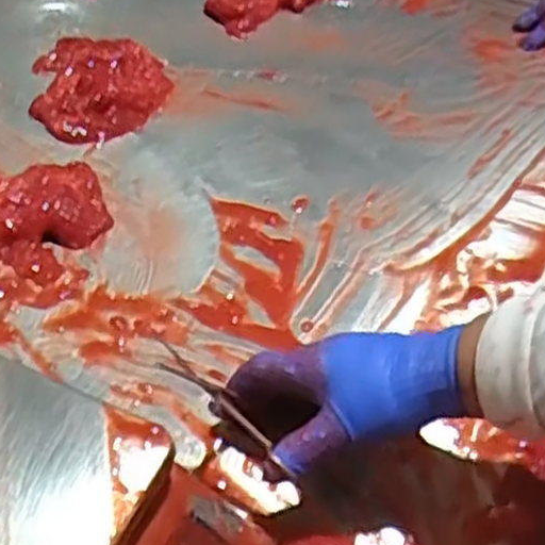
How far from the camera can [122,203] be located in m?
0.775

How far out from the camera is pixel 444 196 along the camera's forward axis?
788 millimetres

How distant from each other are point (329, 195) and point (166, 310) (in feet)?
0.632

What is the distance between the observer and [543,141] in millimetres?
831

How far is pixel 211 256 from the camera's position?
29.19 inches

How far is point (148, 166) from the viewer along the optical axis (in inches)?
31.63

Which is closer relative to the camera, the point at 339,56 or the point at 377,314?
the point at 377,314

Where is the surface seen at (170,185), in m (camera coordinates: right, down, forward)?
(-0.095, -0.081, 0.794)

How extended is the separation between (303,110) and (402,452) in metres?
0.394

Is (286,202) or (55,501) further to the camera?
(286,202)

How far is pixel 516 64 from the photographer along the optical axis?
907 millimetres

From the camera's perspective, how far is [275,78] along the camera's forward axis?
897 millimetres

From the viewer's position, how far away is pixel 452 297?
713mm

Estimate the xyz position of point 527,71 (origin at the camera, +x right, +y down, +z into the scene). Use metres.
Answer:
(0.269, -0.212, 0.900)

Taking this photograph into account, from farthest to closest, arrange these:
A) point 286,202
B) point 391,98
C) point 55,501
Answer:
point 391,98
point 286,202
point 55,501

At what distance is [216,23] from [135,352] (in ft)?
1.424

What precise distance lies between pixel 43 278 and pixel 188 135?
0.212 metres

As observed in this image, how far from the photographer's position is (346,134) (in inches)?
32.62

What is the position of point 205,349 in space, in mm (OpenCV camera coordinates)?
(-53, 61, 673)

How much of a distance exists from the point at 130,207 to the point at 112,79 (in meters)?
0.154

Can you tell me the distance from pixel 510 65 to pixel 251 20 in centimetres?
28.1

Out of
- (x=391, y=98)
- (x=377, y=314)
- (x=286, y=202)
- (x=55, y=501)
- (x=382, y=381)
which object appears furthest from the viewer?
(x=391, y=98)

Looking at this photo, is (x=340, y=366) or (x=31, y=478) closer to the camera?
(x=31, y=478)
